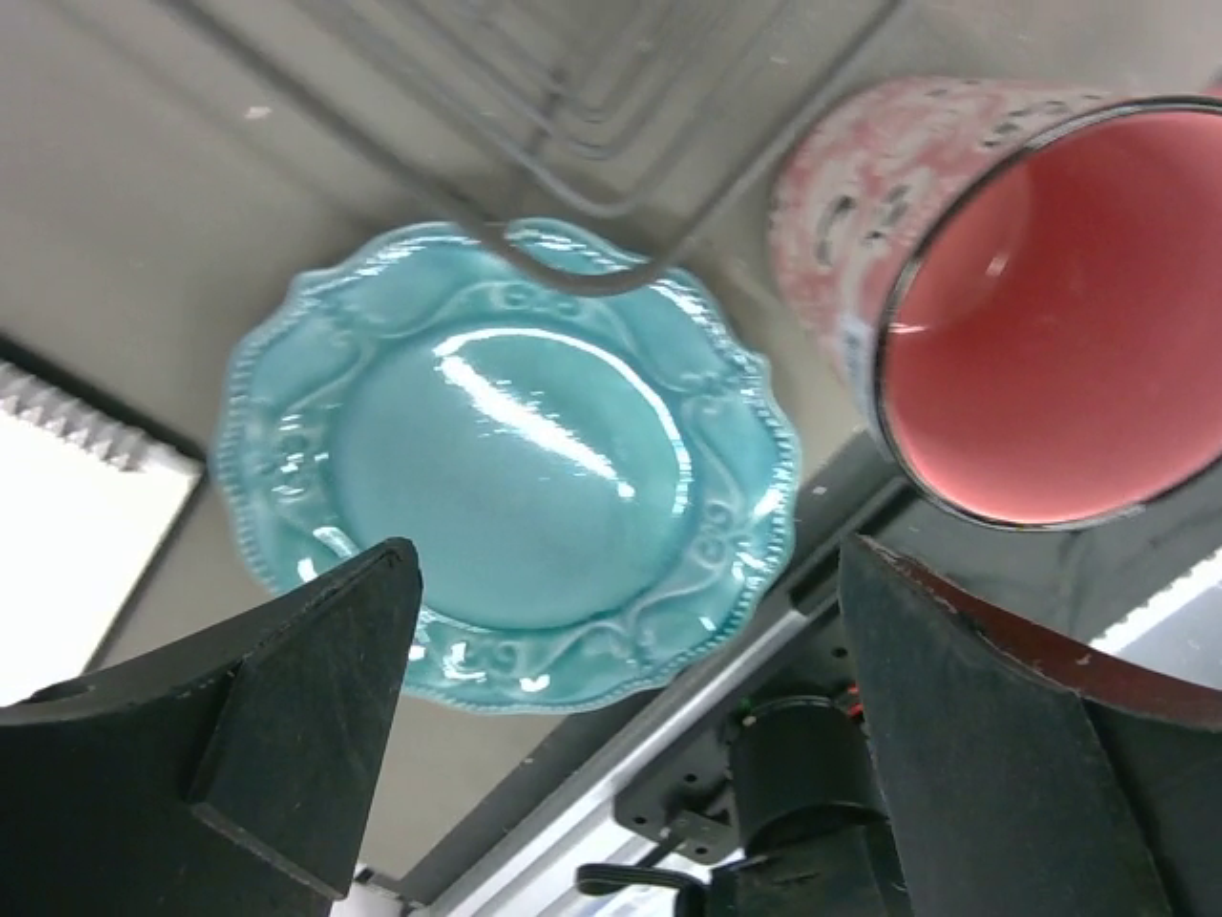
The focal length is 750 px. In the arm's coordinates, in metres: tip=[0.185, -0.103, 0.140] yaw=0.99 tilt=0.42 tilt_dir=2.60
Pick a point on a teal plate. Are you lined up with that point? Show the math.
Teal plate: pixel (583, 459)
Going straight down, the gripper lands at: (634, 365)
Error right in the image: about -0.019 m
Error up in the image: about -0.038 m
Image right, in the arm's axes = (cos(yaw), sin(yaw)) = (cos(0.99), sin(0.99)) = (0.549, 0.836)
Image up, in the arm's axes = (-sin(yaw), cos(yaw)) = (-0.836, 0.549)
Move = error right * image right + error up * image up = -0.019 * (0.549, 0.836) + (-0.038) * (-0.836, 0.549) = (0.021, -0.037) m
Target = tip + move = (0.185, -0.103) + (0.021, -0.037) = (0.206, -0.140) m
Length of the move = sqrt(0.021^2 + (-0.037)^2) = 0.043 m
Lined up (within 0.02 m)? 0.043 >= 0.02, so no
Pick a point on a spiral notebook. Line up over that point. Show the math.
Spiral notebook: pixel (96, 491)
Going straight down, the gripper lands at: (634, 365)
Error right in the image: about -0.201 m
Error up in the image: about -0.047 m
Image right, in the arm's axes = (cos(yaw), sin(yaw)) = (cos(0.99), sin(0.99)) = (0.549, 0.836)
Image up, in the arm's axes = (-sin(yaw), cos(yaw)) = (-0.836, 0.549)
Move = error right * image right + error up * image up = -0.201 * (0.549, 0.836) + (-0.047) * (-0.836, 0.549) = (-0.071, -0.194) m
Target = tip + move = (0.185, -0.103) + (-0.071, -0.194) = (0.114, -0.297) m
Length of the move = sqrt((-0.071)^2 + (-0.194)^2) = 0.207 m
Lined up already (within 0.02 m)? 0.207 >= 0.02, so no
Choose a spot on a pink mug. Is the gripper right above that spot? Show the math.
Pink mug: pixel (999, 249)
Going straight down, the gripper lands at: (634, 365)
Error right in the image: about 0.110 m
Error up in the image: about 0.041 m
Image right, in the arm's axes = (cos(yaw), sin(yaw)) = (cos(0.99), sin(0.99)) = (0.549, 0.836)
Image up, in the arm's axes = (-sin(yaw), cos(yaw)) = (-0.836, 0.549)
Move = error right * image right + error up * image up = 0.110 * (0.549, 0.836) + 0.041 * (-0.836, 0.549) = (0.026, 0.114) m
Target = tip + move = (0.185, -0.103) + (0.026, 0.114) = (0.211, 0.011) m
Length of the move = sqrt(0.026^2 + 0.114^2) = 0.117 m
Lined up (within 0.02 m)? 0.117 >= 0.02, so no
